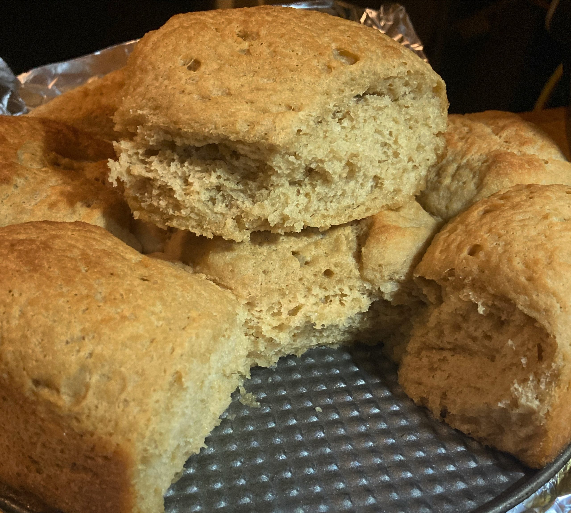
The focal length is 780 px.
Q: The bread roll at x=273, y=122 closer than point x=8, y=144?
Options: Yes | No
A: Yes
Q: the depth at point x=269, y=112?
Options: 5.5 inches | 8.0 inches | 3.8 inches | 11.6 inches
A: 8.0 inches
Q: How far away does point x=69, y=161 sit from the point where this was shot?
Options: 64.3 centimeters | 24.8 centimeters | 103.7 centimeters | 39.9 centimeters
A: 24.8 centimeters
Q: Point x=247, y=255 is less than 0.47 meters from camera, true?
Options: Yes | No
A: Yes
